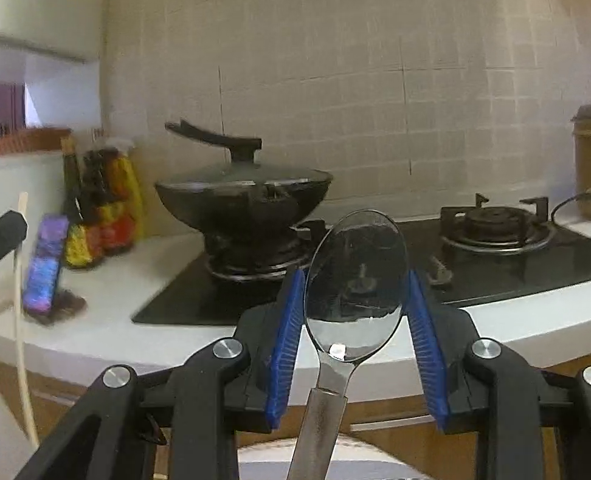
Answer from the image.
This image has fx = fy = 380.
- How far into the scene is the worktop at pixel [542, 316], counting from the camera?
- about 33.8 centimeters
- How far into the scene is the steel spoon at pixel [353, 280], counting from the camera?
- about 11.9 centimeters
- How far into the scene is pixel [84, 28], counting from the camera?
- about 75.6 centimeters
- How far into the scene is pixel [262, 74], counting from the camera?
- about 82.9 centimeters
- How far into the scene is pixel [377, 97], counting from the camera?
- about 81.3 centimeters
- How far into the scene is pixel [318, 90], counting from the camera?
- about 82.5 centimeters
